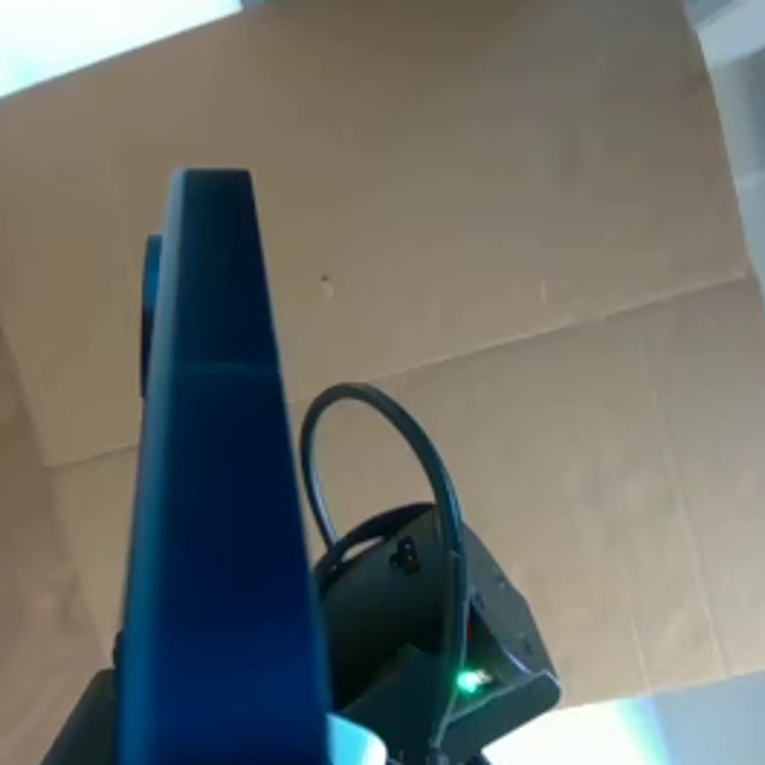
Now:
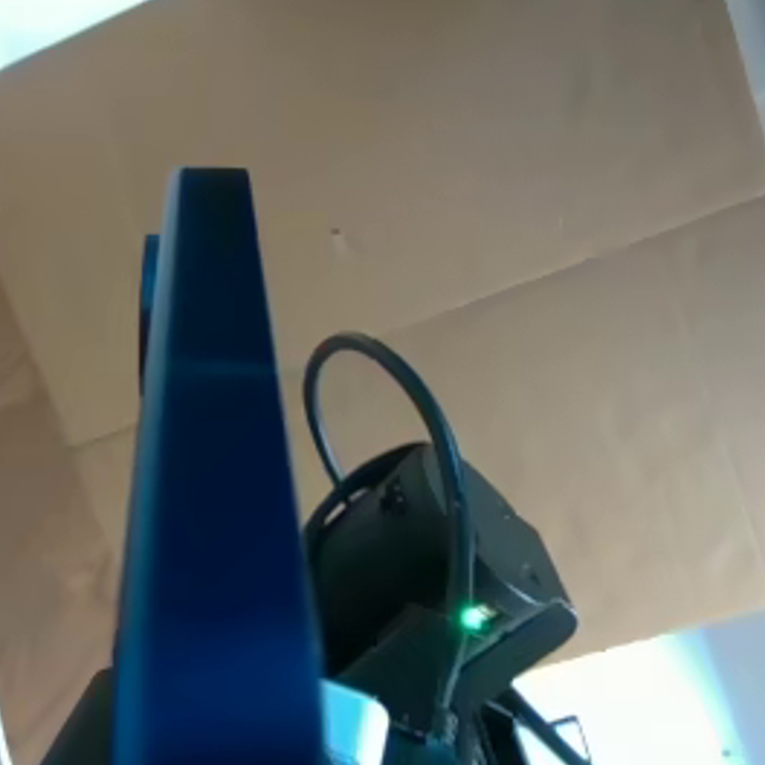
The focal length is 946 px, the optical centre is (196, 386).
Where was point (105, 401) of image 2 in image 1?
[86, 425]
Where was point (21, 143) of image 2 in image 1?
[26, 166]
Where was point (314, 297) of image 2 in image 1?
[299, 340]
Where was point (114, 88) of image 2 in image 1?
[121, 121]
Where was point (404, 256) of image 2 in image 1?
[390, 308]
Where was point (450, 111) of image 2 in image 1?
[445, 172]
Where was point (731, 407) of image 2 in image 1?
[695, 480]
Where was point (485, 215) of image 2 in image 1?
[471, 275]
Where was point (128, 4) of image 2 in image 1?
[142, 42]
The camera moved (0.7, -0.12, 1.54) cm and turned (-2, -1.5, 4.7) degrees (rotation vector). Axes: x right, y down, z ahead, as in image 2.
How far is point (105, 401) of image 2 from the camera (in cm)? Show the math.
In image 1: (86, 425)
Lens distortion: small
Without the rotation = (86, 425) rotated by (2, 1.5, -4.7) degrees = (113, 400)
Disparity in x = 113 - 105 = 8 px, too small to triangulate
Estimated depth ≈ 105.7 cm
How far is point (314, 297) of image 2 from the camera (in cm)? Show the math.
In image 1: (299, 340)
Lens distortion: small
Without the rotation = (299, 340) rotated by (2, 1.5, -4.7) degrees = (319, 297)
Disparity in x = 319 - 314 = 5 px, too small to triangulate
Estimated depth ≈ 97.9 cm
